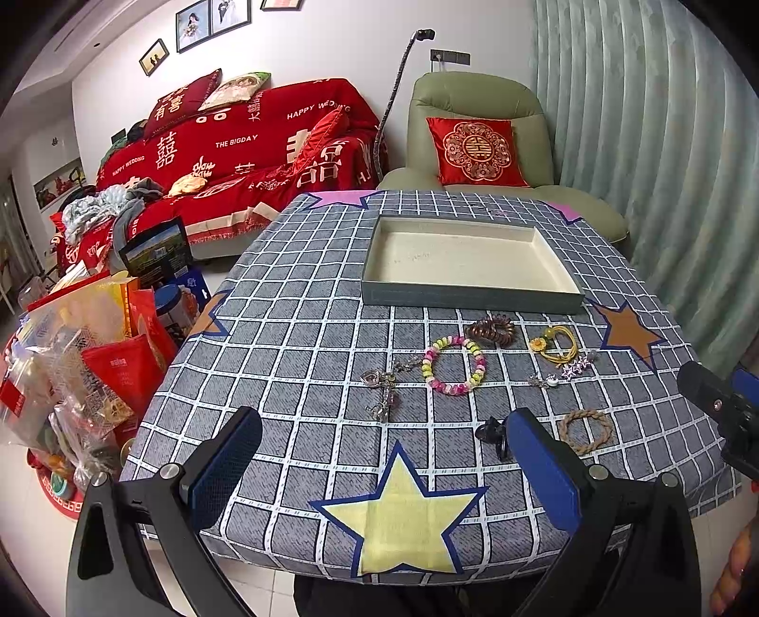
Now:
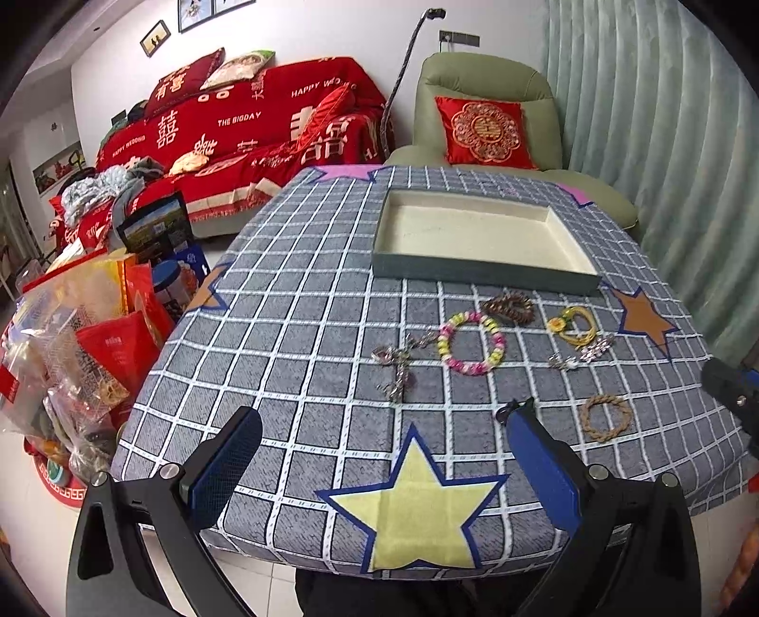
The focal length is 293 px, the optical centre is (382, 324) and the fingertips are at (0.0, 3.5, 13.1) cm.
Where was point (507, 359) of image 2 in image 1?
[488, 379]
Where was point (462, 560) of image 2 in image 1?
[444, 565]
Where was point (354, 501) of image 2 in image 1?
[343, 510]
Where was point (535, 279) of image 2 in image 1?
[518, 301]
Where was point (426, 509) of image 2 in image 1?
[409, 517]
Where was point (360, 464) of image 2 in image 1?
[350, 478]
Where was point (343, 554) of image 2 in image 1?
[334, 558]
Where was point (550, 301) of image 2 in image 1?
[532, 322]
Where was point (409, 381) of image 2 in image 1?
[394, 402]
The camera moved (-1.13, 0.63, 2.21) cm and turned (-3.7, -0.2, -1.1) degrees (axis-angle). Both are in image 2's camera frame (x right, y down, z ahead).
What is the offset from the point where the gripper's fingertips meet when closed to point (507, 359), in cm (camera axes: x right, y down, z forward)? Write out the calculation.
Match in image 1: (488, 379)
Lens distortion: too large to triangulate
Estimated depth ≈ 25.2 cm
Right of the camera ≈ 11.5 cm
Down from the camera ≈ 3.1 cm
Offset = (right, down, depth) − fingertips = (11.5, 3.1, 25.2) − (0.0, 3.5, 13.1) = (11.5, -0.4, 12.1) cm
Between the fingers? no
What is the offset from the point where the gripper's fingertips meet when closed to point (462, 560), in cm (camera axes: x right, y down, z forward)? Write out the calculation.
Match in image 1: (444, 565)
Lens distortion: too large to triangulate
Estimated depth ≈ 13.8 cm
Right of the camera ≈ 5.1 cm
Down from the camera ≈ 15.1 cm
Offset = (right, down, depth) − fingertips = (5.1, 15.1, 13.8) − (0.0, 3.5, 13.1) = (5.1, 11.6, 0.7) cm
Between the fingers? no
